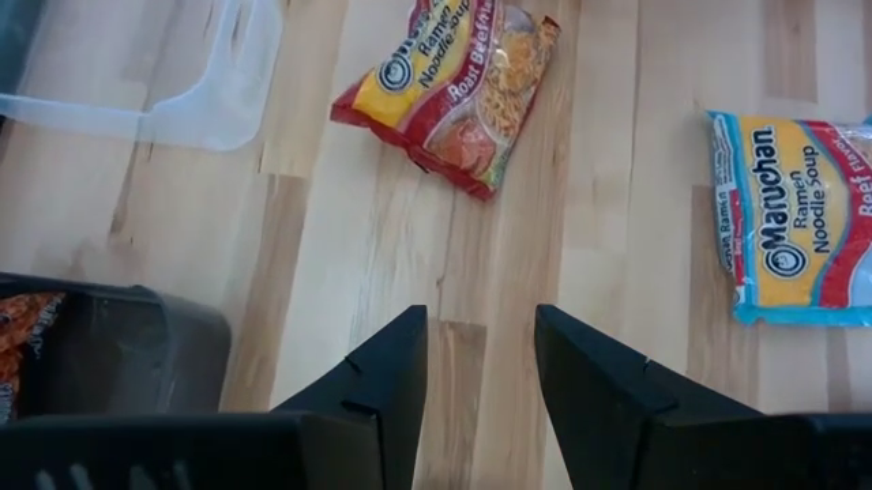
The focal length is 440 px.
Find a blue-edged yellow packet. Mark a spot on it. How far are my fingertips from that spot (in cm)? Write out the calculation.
Where the fingertips would meet: pixel (480, 326), depth ≈ 11.0 cm
Blue-edged yellow packet: pixel (799, 217), depth ≈ 26.6 cm
Forward = object depth - fingertip depth = 26.6 - 11.0 = 15.6 cm
Right of the fingertips ≈ 20.9 cm
Down from the fingertips ≈ -3.9 cm
Total distance = √(forward² + right² + down²) = √(15.6² + 20.9² + (-3.9)²) = 26.4 cm
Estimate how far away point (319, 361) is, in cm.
28.2
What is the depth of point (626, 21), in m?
0.332
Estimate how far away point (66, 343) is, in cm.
28.1
